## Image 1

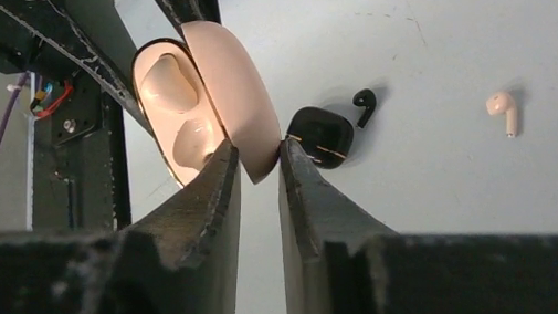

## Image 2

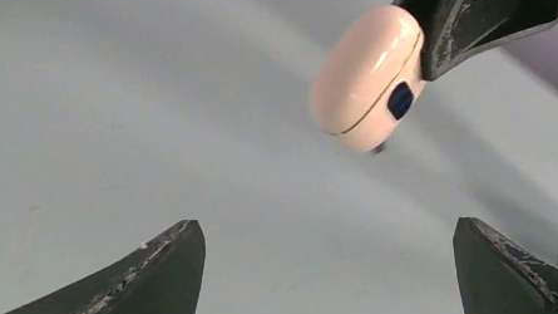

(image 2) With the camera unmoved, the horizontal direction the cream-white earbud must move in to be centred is left.
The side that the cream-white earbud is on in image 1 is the left.
